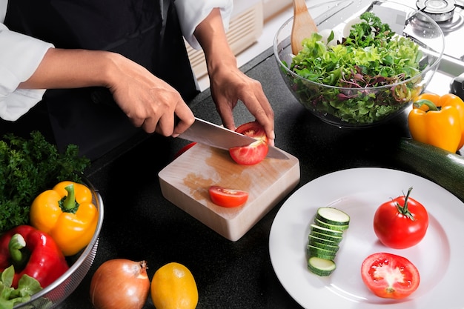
Give the depth of the kitchen knife at (222, 138) relative to the camera. Answer in cm.
Around 115.8 cm.
I'm about to grab the yellow bell pepper at (66, 216). How wide is it (cm)?
Around 8.3 cm.
From where this photo was taken, how far away is the whole red tomato at (401, 222) (cm)?
Around 102.7 cm.
The whole red tomato at (401, 222) — how wide is it in reality (cm)?
Around 7.1 cm.
how wide would u say the tomato slice at (390, 276) is
Answer in cm.
Around 7.4 cm.
Judging from the image, how far is the kitchen knife at (222, 138) from the whole red tomato at (401, 222) (cm)?
Around 28.5 cm.
